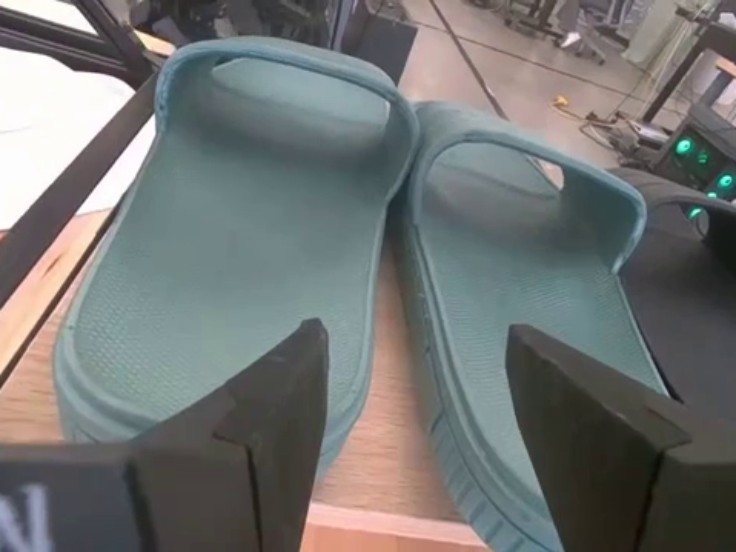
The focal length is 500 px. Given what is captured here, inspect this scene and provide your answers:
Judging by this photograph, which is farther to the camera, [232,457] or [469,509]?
[469,509]

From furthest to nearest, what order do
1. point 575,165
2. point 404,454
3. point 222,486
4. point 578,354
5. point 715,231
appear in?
point 715,231 > point 575,165 > point 404,454 > point 578,354 > point 222,486

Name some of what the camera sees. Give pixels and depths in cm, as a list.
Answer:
- green slides (341,263): 17.7 cm

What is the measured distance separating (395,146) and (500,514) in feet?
0.49

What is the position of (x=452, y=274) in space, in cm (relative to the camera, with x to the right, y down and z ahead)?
(3.2, -0.1, 18.9)

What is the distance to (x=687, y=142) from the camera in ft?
10.31

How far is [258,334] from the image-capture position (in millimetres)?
149

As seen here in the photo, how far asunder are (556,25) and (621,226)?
567.0cm

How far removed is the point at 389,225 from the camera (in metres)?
0.22

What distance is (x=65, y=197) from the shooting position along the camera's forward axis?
0.470ft

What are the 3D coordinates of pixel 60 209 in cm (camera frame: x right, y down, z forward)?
(-8.6, -1.8, 14.0)

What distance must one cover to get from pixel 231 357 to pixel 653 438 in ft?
0.35

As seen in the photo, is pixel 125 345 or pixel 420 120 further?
pixel 420 120

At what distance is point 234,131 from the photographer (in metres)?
0.22

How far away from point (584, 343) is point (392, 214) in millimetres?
93

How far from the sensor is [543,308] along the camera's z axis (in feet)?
0.62

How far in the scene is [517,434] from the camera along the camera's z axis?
0.14 metres

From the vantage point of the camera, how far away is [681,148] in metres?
3.17
